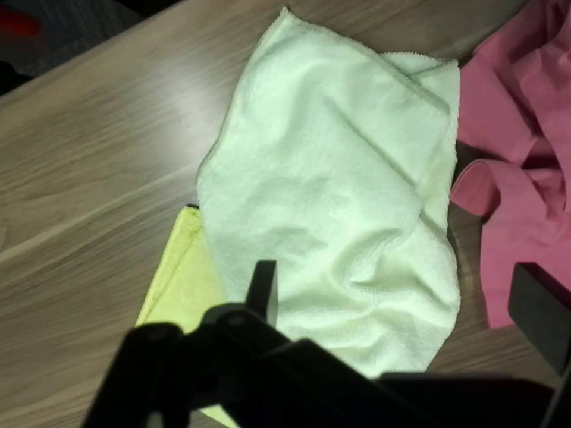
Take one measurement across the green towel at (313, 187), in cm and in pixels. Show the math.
Physical size ≈ 18.6 cm
Edges: (207, 154), (447, 230)
Size in pixels = √((447 − 207)² + (230 − 154)²) = 252 px
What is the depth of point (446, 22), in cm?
30.2
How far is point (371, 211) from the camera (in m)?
0.290
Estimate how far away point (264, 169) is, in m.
0.319
